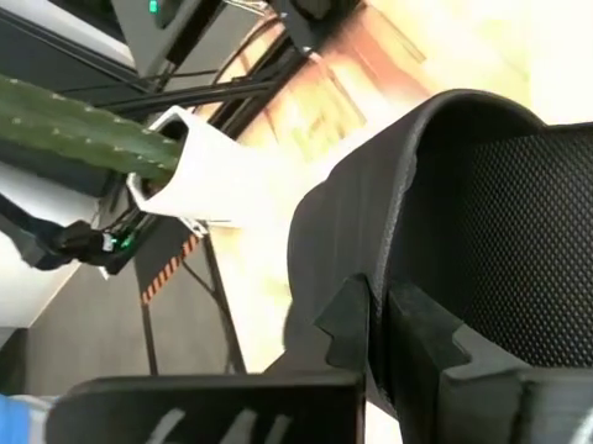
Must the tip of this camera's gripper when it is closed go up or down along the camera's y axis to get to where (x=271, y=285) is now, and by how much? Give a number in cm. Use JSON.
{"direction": "down", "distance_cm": 6.6}

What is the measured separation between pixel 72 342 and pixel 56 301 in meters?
0.572

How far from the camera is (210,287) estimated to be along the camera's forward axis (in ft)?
2.079

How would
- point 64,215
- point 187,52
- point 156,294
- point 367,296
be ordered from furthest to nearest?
1. point 64,215
2. point 156,294
3. point 187,52
4. point 367,296

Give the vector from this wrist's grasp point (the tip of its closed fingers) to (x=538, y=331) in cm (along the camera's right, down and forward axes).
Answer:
(5.6, 1.7, 1.5)

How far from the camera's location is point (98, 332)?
2886 mm

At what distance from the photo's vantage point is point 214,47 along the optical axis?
82.5cm

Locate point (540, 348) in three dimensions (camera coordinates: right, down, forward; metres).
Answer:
(0.079, 0.041, 0.121)

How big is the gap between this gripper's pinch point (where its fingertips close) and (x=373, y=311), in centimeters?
2.1

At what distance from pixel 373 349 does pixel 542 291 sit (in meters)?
0.073

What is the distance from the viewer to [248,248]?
0.594 meters

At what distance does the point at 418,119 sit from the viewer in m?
0.108

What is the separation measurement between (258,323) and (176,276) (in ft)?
6.456

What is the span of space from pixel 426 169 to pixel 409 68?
14.59 inches

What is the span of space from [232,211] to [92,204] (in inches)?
119.24

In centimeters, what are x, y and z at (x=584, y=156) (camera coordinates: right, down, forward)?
(9.3, -2.1, 11.9)

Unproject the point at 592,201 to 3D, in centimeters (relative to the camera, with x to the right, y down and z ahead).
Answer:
(9.4, -0.7, 11.7)

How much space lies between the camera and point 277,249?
0.551 m

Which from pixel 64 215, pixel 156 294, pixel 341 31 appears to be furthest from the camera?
pixel 64 215

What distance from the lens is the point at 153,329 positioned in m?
2.408

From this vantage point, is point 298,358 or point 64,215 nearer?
point 298,358

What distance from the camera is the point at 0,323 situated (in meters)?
3.481

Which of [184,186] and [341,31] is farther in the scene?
[341,31]

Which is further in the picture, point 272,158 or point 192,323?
point 192,323

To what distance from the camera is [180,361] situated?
2149mm

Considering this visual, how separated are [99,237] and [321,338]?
84.0 cm

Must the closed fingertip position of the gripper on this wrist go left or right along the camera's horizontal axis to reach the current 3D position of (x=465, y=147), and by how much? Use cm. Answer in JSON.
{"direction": "right", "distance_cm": 4.0}
